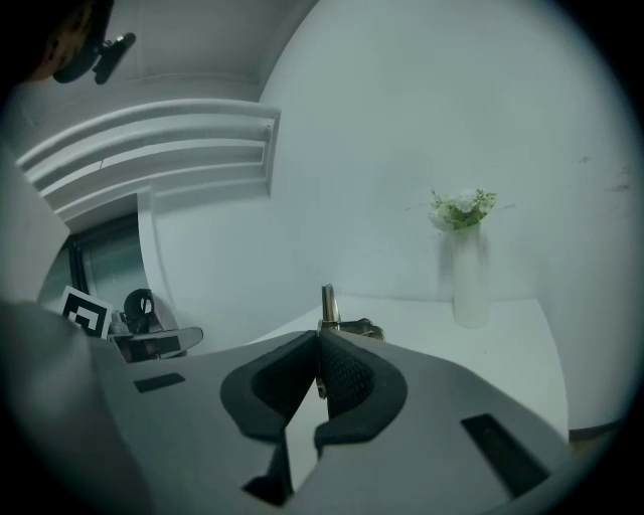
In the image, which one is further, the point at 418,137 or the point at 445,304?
the point at 445,304

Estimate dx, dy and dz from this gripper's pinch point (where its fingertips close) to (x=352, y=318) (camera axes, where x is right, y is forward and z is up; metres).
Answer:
(0.121, 0.409, -0.178)

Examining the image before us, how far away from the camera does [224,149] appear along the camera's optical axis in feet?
3.171

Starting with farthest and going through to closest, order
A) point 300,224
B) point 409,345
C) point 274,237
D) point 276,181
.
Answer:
point 274,237
point 276,181
point 300,224
point 409,345

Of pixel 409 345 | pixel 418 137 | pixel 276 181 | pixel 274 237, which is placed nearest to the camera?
pixel 409 345

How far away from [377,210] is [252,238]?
95.1 centimetres

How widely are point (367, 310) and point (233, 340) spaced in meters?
0.983

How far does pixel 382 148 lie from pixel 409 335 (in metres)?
0.571

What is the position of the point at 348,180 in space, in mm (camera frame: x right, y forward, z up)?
(113, 580, 300)

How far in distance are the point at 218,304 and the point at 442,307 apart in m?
1.222

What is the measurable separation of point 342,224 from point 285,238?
0.647 metres

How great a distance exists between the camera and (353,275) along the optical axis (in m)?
0.701

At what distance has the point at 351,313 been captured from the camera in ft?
1.822

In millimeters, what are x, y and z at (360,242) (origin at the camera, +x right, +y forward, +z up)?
(166, 622, 46)

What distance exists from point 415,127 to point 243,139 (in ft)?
3.837

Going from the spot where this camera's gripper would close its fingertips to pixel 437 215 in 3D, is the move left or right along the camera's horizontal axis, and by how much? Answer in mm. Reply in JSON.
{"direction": "right", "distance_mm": 250}

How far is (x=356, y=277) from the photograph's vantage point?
0.688 meters

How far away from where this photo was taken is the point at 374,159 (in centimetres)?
46.6

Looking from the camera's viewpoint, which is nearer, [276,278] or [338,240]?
[338,240]

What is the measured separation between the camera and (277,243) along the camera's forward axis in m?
1.221

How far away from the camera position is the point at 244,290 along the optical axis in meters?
1.030

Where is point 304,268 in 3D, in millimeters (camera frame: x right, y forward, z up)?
(-117, 1062, -99)

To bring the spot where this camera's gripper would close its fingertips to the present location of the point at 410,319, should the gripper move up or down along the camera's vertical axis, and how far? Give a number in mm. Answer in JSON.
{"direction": "down", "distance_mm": 140}

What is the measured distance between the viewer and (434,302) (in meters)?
0.416

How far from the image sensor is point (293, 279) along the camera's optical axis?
124.0cm

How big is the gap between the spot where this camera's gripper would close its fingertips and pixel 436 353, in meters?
0.325

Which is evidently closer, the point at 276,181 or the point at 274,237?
the point at 276,181
